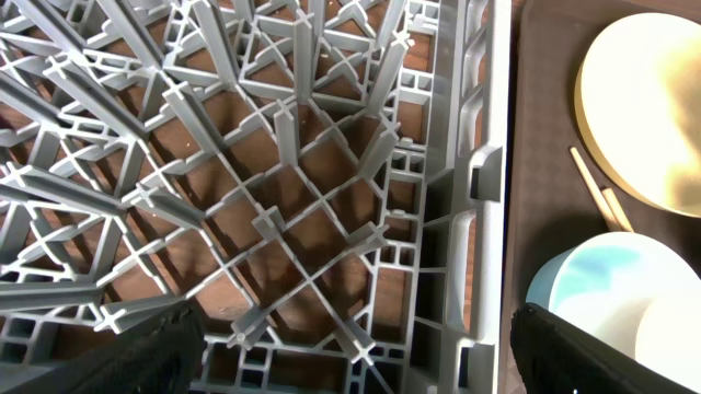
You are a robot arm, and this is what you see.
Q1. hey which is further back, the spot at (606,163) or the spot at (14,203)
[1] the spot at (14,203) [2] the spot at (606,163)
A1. 2

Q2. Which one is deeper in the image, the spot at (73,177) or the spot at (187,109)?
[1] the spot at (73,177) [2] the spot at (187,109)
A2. 1

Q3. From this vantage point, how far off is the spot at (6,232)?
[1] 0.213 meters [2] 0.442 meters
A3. 1

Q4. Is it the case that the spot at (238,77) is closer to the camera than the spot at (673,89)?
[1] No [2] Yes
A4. 2

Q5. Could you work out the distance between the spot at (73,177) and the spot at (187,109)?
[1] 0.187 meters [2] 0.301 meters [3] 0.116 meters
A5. 3

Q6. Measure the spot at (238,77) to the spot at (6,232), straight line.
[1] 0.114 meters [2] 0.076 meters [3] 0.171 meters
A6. 3

